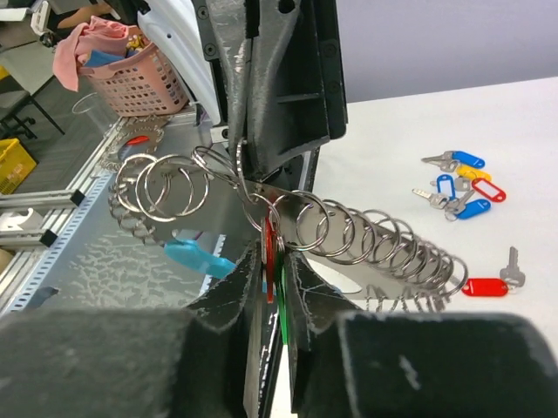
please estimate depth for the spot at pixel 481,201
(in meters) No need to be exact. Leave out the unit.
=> 0.46
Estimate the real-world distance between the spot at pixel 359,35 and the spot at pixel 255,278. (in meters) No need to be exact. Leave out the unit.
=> 0.66
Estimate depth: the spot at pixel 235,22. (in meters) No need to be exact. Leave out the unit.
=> 0.15
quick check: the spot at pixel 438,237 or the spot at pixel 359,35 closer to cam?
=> spot at pixel 438,237
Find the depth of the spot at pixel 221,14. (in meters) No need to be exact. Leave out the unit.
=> 0.15
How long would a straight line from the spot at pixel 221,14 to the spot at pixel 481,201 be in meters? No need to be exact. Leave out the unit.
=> 0.44
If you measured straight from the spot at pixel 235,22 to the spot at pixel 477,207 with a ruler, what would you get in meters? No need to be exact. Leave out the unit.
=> 0.43
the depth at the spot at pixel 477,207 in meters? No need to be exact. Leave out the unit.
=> 0.46
